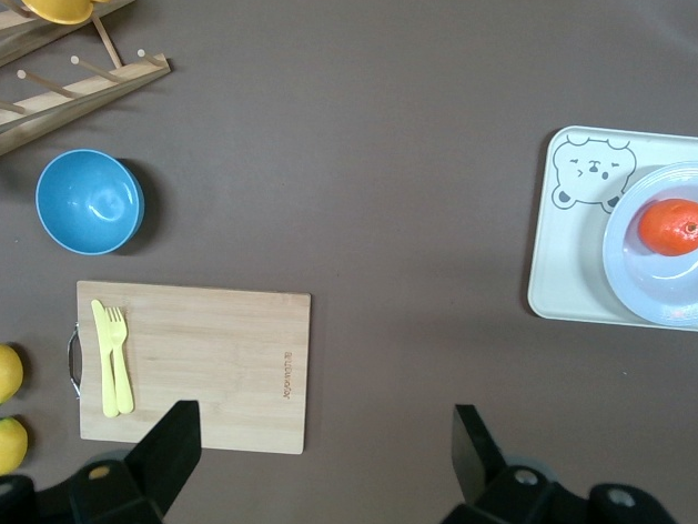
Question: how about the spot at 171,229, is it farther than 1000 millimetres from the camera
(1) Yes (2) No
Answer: (2)

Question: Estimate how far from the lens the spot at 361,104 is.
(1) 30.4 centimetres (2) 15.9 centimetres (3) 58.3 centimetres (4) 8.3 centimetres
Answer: (3)

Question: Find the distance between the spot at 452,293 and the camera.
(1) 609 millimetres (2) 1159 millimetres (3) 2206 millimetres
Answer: (1)

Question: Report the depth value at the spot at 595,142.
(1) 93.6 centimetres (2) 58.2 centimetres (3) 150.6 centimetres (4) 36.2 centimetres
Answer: (2)

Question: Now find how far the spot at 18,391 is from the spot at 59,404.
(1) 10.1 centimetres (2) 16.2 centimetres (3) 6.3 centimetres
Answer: (3)

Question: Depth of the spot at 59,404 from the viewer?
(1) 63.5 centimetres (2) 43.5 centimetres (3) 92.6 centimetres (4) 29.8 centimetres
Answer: (1)

